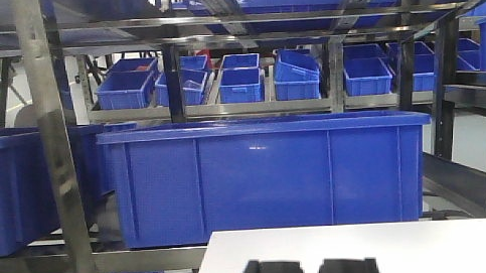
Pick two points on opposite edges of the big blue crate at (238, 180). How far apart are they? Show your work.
True span ≈ 44.8 cm
Edges: (115, 189), (422, 167)
Span in the image = sqrt((422 - 115)^2 + (189 - 167)^2) = 308 px
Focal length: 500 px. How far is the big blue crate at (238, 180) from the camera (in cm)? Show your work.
Distance = focal length * true span / span in the image = 500 * 44.8 / 308 = 72.7 cm
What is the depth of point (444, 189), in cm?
110.5
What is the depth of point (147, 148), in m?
0.711
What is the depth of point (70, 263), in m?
0.761
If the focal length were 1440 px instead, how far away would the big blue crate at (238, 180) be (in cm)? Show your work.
Distance = focal length * true span / span in the image = 1440 * 44.8 / 308 = 209.5 cm
